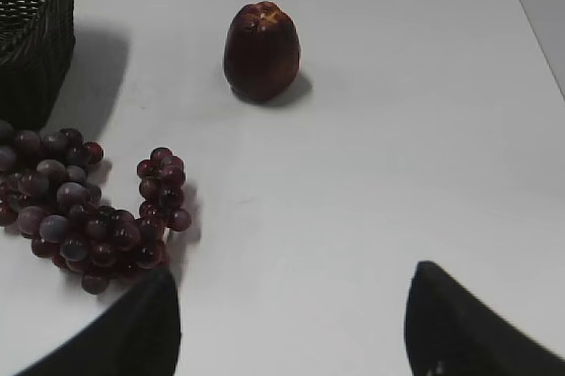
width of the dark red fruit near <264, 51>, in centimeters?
6.4 centimeters, roughly.

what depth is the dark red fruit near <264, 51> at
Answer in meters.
Approximately 0.402 meters.

